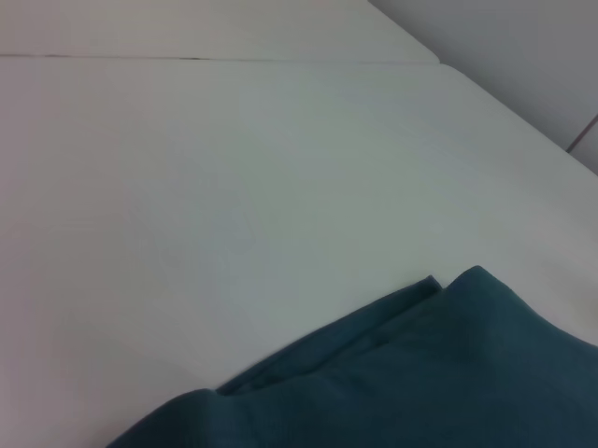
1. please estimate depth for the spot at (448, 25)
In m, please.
0.816 m
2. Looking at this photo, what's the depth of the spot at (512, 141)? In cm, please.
65.6 cm
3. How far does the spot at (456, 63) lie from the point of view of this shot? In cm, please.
82.1 cm
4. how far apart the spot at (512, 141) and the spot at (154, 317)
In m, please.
0.535 m
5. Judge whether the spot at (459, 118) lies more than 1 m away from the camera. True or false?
False
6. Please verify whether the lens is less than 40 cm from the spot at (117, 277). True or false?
True
